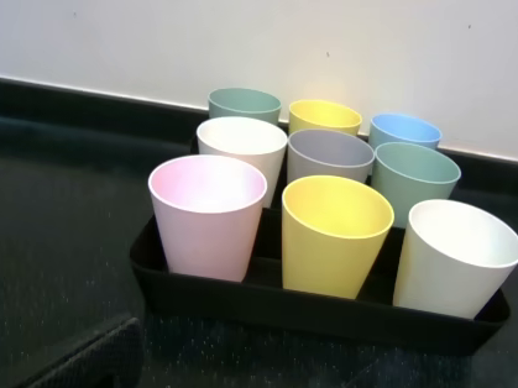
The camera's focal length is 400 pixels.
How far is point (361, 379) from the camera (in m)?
0.27
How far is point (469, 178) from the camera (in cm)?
54.3
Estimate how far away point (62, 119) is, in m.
0.50
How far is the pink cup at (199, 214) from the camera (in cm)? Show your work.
Real size ≈ 7.1 cm
Edges: (153, 207), (258, 223)
Apparent size = √((258 - 153)² + (223 - 207)²) = 106 px
Distance = focal length × real size / apparent size = 400 × 7.1 / 106 = 26.8 cm
